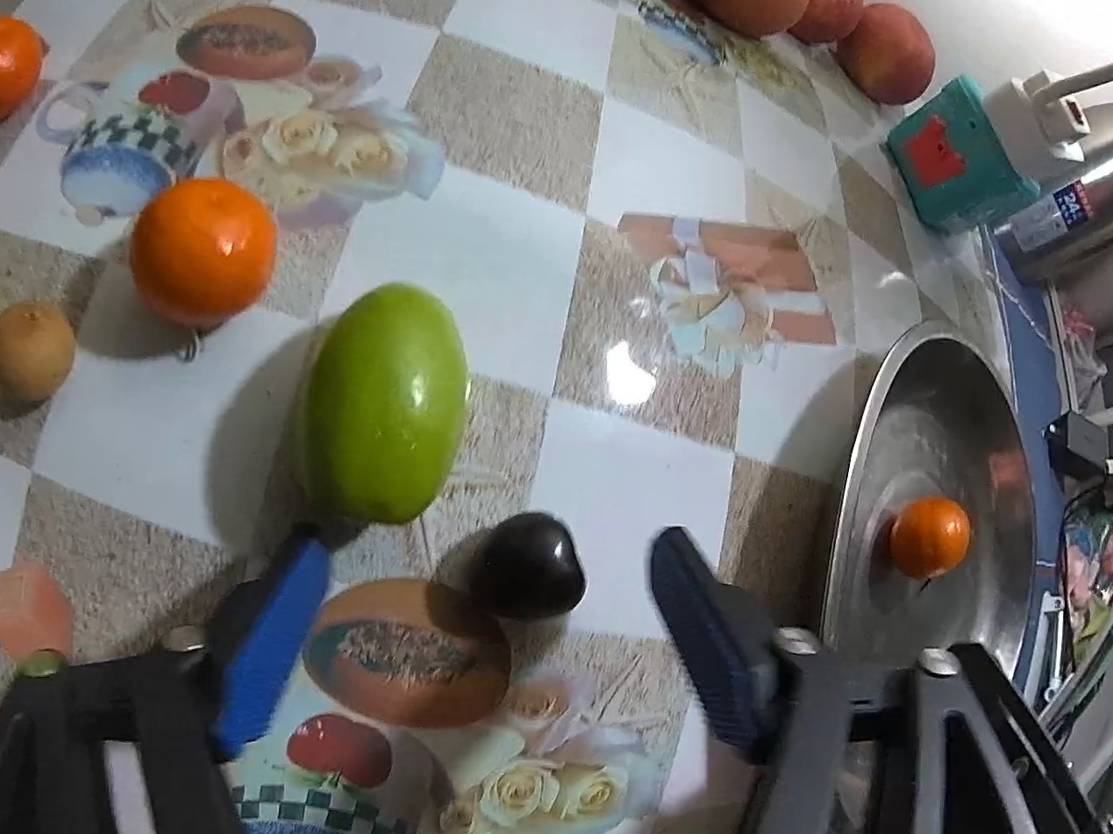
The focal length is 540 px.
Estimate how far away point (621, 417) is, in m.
0.151
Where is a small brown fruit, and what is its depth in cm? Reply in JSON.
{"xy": [34, 340], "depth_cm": 9.3}
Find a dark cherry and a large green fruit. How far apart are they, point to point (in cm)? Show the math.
Dark cherry: pixel (526, 573), depth ~ 11.5 cm
Large green fruit: pixel (385, 391), depth ~ 10.2 cm
Offset in the image plane ~ 5.0 cm
Depth offset = 11.5 - 10.2 = 1.3 cm
Total distance = sqrt(offset in the image plane**2 + depth offset**2) = sqrt(5.0**2 + 1.3**2) = 5.2 cm
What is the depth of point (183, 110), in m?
0.135
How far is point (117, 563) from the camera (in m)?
0.105
